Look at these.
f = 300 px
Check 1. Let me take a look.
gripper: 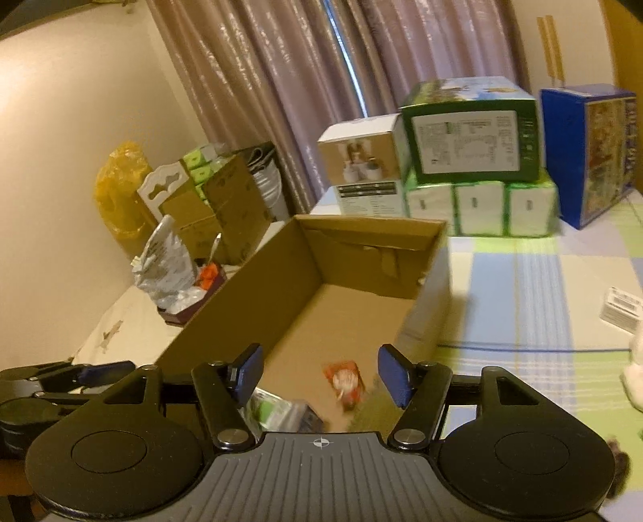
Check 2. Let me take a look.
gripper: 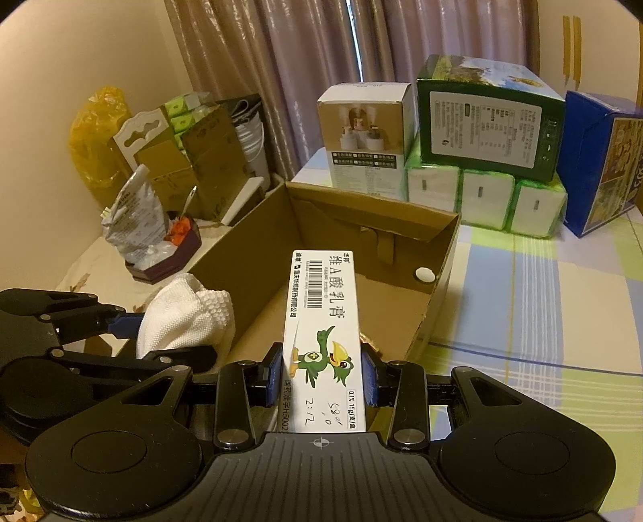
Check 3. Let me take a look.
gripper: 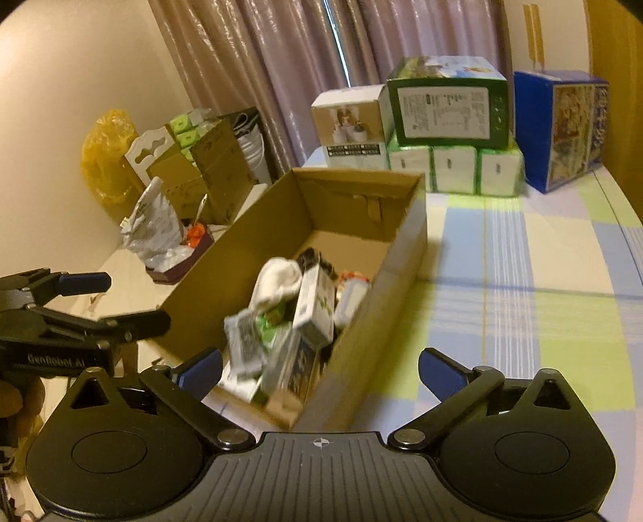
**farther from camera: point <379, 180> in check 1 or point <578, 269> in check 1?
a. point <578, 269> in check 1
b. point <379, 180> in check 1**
b.

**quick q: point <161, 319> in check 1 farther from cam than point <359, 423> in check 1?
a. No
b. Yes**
b.

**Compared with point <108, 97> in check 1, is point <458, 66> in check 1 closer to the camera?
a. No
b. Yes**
b.

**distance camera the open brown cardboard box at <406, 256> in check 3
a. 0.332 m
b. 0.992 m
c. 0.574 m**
a.

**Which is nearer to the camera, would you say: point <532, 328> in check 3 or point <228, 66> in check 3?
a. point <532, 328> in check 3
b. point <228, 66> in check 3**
a.

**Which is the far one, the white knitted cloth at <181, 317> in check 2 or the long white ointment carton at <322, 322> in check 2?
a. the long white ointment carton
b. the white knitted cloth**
b.

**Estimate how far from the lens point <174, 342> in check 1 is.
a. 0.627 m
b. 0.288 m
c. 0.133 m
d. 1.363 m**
b.

